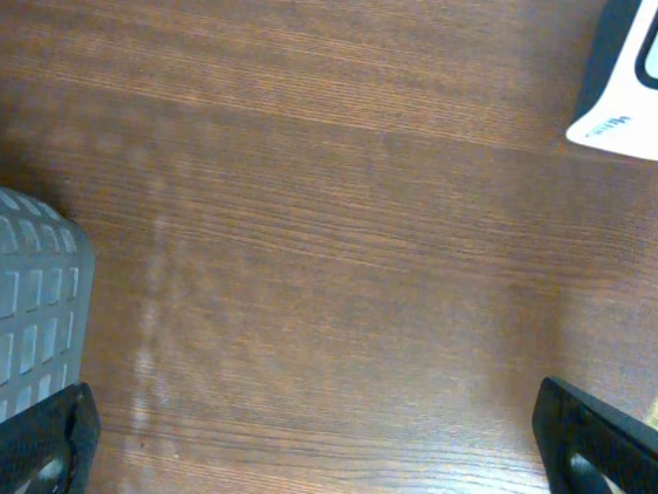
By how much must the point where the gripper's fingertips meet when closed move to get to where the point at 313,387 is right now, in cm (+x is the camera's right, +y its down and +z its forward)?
(-1.0, 7.6, 25.4)

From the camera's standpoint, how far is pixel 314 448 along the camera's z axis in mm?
349

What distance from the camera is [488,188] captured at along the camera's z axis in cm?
34.7

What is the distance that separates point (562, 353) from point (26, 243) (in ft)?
1.225

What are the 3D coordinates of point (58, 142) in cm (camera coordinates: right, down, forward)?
(-22.0, -8.5, 35.5)

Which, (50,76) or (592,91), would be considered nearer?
(592,91)

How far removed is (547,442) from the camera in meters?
0.091

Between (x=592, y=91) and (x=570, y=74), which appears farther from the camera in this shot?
(x=570, y=74)

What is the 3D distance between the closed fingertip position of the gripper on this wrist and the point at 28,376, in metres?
0.243

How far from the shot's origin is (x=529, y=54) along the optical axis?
0.345 meters

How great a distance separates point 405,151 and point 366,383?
0.183 metres

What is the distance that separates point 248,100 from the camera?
351 millimetres

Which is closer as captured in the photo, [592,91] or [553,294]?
[592,91]

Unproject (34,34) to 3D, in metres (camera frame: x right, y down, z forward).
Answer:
(-0.240, -0.173, 0.356)

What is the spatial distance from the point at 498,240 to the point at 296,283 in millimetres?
160

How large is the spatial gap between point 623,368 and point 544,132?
192mm

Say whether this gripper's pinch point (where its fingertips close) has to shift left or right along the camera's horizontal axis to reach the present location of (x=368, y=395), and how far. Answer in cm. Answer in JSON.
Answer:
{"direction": "right", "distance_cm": 3.3}

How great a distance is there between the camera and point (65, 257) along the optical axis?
0.957ft

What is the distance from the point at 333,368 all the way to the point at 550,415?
0.882 ft

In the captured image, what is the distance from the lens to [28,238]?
24.5 cm

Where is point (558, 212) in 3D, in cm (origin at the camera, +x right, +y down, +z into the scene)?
(17.7, -2.7, 34.6)

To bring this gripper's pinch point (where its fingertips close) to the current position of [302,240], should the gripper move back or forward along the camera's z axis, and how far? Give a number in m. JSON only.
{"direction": "forward", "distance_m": 0.255}

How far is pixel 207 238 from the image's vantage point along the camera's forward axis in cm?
35.2

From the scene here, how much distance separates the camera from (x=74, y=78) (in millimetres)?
355

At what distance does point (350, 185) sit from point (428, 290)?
0.101 metres
